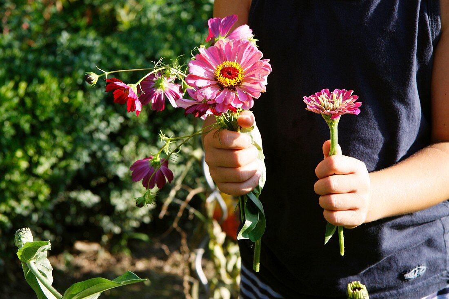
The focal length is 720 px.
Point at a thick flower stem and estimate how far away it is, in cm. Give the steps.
Pixel: (331, 153)
Endpoints: (331, 120), (342, 254)
Apparent span = sqrt((342 - 331)^2 + (254 - 120)^2) = 134 px
True span ≈ 11.4 cm
Distance from the camera = focal length * true span / apparent span = 720 * 11.4 / 134 = 61.3 cm
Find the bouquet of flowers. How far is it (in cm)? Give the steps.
Pixel: (210, 95)
Endpoints: (207, 22), (256, 270)
Apparent span = sqrt((256 - 207)^2 + (270 - 22)^2) = 253 px
True span ≈ 22.0 cm
Distance from the camera = focal length * true span / apparent span = 720 * 22.0 / 253 = 62.6 cm
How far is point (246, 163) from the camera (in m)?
0.658
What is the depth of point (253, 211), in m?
0.665
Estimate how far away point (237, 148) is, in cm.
65.2
